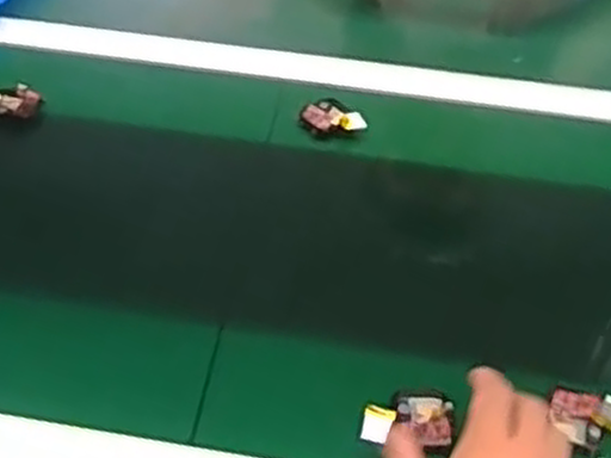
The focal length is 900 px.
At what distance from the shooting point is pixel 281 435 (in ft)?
1.946

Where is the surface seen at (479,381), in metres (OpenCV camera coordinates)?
(0.100, 0.087, 0.539)

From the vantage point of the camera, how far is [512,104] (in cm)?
84.1

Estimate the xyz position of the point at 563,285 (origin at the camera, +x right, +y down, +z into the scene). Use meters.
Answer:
(0.335, 0.071, 1.204)

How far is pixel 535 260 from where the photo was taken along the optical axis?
122.9cm

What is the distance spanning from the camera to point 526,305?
1244mm

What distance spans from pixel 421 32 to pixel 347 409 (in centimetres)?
48.4

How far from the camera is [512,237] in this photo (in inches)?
49.03

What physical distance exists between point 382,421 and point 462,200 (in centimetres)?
73.5

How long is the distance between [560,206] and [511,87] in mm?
379

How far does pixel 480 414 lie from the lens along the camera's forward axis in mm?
517

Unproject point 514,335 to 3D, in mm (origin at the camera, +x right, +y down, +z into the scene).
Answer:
(283, 142, 1257)

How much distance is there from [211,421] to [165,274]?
30.0 centimetres

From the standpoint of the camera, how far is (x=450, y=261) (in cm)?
130.2

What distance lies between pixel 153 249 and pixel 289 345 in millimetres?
260

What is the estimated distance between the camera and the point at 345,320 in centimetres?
139.9

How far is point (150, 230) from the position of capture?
0.846m
